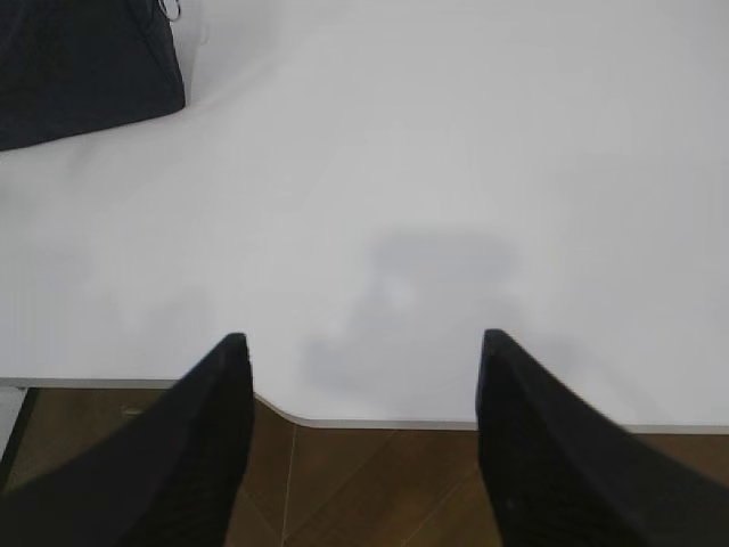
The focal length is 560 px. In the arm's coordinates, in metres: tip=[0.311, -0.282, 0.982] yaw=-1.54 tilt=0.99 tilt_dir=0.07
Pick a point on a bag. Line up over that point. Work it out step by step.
Bag: at (89, 65)
Where the gripper would land: (380, 515)
Gap right in the picture ≈ -0.216 m
Gap up in the picture ≈ 0.322 m
Picture right, in the arm's axes = (cos(yaw), sin(yaw)) = (cos(-1.54), sin(-1.54)) = (0.031, -1.000)
Picture up, in the arm's axes = (-sin(yaw), cos(yaw)) = (1.000, 0.031)
Move = gap right · picture right + gap up · picture up = -0.216 · (0.031, -1.000) + 0.322 · (1.000, 0.031) = (0.315, 0.226) m
Target = tip + move = (0.311, -0.282) + (0.315, 0.226) = (0.626, -0.056) m
Distance to move = √(0.315² + 0.226²) = 0.388 m
Lined up already (within 0.02 m)? 0.388 ≥ 0.02, so no
